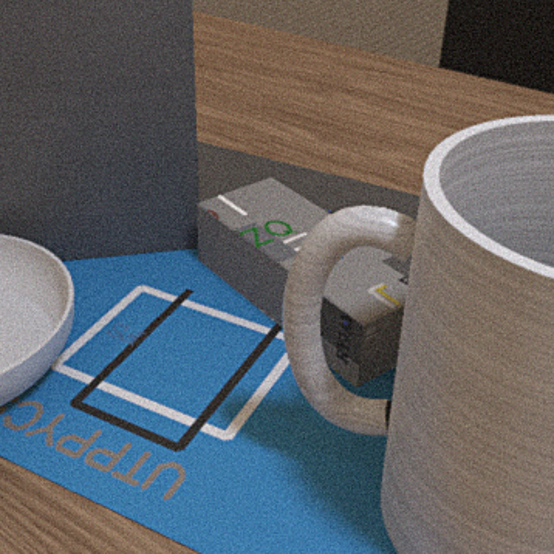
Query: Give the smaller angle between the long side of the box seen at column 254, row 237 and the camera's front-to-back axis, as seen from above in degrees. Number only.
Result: 39
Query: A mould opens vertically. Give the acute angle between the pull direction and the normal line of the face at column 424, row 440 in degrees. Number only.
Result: 89
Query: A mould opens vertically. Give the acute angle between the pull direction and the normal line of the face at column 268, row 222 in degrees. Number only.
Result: 0
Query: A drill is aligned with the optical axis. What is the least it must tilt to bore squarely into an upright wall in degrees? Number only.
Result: 35
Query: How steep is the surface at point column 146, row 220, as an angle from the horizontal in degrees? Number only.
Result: 90
